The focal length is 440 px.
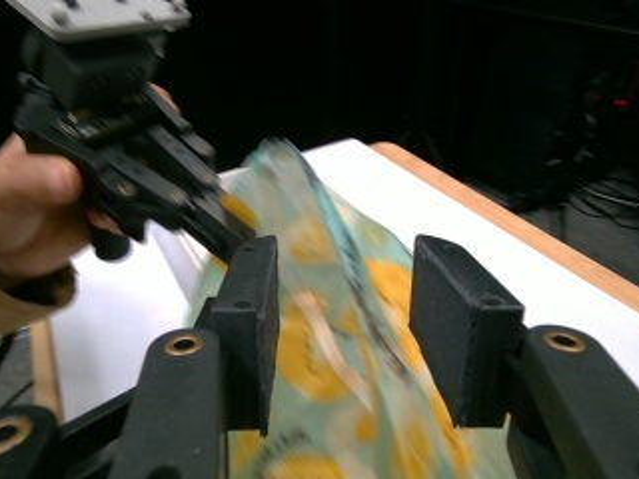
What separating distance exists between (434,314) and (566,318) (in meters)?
0.407

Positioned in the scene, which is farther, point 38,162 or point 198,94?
point 198,94

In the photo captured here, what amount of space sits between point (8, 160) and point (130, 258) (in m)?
0.322

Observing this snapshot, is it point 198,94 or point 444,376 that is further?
point 198,94

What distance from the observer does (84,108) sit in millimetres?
206

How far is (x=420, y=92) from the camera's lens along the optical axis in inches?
58.78

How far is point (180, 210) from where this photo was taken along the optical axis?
0.198 metres

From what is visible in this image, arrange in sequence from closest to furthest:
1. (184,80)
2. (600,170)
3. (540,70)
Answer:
(184,80) → (540,70) → (600,170)

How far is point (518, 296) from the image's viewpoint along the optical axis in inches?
17.77

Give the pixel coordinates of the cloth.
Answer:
(336, 330)

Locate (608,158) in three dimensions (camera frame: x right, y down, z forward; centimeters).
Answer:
(125.7, -35.3, 191.2)

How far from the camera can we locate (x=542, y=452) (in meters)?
0.065

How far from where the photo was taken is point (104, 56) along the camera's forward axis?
196mm

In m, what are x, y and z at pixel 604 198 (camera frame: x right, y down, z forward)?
(1.175, -0.169, 1.812)

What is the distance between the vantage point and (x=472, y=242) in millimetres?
522

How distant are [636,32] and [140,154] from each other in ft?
3.757

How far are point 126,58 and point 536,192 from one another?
175.3 cm

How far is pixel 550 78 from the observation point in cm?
147.7
